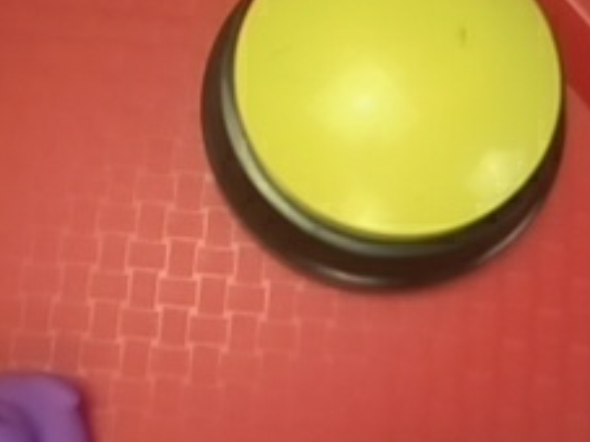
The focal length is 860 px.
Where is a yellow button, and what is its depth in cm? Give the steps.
Location: (396, 68)
Edge pixels: (235, 83), (560, 83)
Apparent size = 560 − 235 = 325 px
Real size ≈ 6.9 cm
Distance = focal length × real size ÷ apparent size = 860 × 6.9 ÷ 325 = 18.3 cm
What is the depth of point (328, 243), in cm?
18.6
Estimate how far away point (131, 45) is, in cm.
21.4
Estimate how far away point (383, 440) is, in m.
0.204
